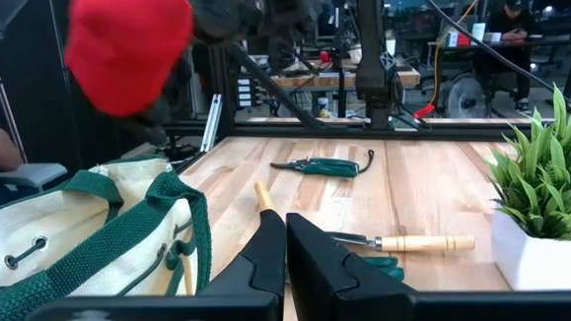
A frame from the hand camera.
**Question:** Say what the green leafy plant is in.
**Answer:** The green leafy plant is in a white pot.

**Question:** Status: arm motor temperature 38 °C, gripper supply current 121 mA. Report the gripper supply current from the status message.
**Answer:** The gripper supply current is 121 mA.

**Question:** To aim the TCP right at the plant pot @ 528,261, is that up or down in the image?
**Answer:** down

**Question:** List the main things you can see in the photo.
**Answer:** There is a cream and green bag, a leafy plant in a white pot, green-handled pruners, wooden-handled tools, a blurry red object and a wooden table.

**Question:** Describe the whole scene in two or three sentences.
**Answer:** A wooden tabletop holds several hand tools, with a cream and green fabric bag on the left and a potted plant on the right. A blurry red object hangs at the upper left, and black gripper fingers reach in from the bottom. Behind the table is a cluttered workspace with cables, equipment and a person in dark clothing.

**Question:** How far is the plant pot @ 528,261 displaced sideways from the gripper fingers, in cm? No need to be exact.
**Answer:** right: 22 cm

